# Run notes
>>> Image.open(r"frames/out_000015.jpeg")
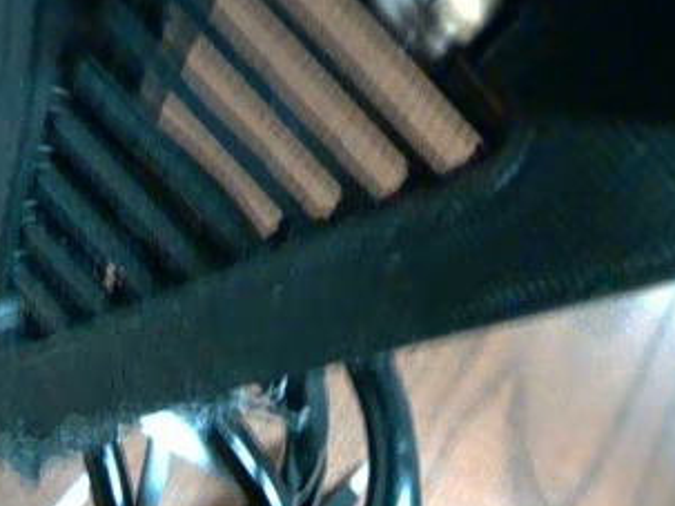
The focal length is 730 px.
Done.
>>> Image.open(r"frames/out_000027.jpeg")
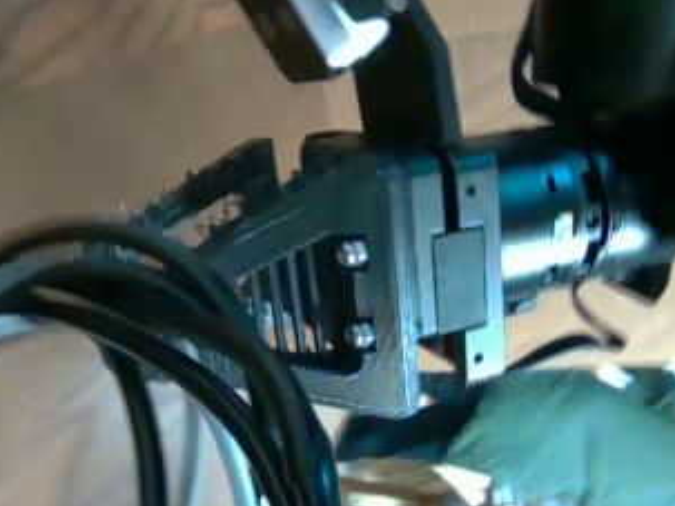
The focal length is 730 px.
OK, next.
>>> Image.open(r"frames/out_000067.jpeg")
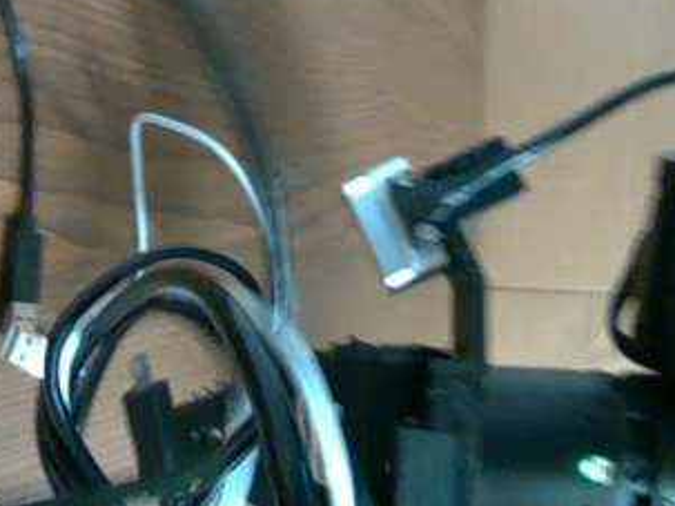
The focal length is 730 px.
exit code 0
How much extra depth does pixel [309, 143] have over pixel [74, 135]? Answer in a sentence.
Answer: The depth of pixel [309, 143] exceeds that of pixel [74, 135] by 7.6 inches.
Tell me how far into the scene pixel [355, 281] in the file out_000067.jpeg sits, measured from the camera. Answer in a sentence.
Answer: The distance from the camera to pixel [355, 281] in the file out_000067.jpeg comes out to 22.4 inches.
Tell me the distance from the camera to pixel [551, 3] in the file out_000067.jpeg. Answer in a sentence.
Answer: Seen from the camera, pixel [551, 3] in the file out_000067.jpeg lies at a depth of 34.4 inches.
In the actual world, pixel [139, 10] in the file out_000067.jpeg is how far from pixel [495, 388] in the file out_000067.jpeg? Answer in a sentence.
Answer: The straight-line distance between pixel [139, 10] in the file out_000067.jpeg and pixel [495, 388] in the file out_000067.jpeg is 9.3 inches.
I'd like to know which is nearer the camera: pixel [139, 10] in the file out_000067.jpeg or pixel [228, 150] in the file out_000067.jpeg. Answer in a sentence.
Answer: Of pixel [139, 10] in the file out_000067.jpeg and pixel [228, 150] in the file out_000067.jpeg, the lower depth value goes to pixel [139, 10] in the file out_000067.jpeg.
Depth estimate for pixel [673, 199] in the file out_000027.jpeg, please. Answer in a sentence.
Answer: The distance between the lens and pixel [673, 199] in the file out_000027.jpeg is 9.0 inches.
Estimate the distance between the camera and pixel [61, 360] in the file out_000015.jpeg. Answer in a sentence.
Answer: The range from the camera to pixel [61, 360] in the file out_000015.jpeg is 2.3 inches.
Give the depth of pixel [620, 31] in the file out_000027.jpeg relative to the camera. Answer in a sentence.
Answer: Pixel [620, 31] in the file out_000027.jpeg sits 8.3 inches from the camera.
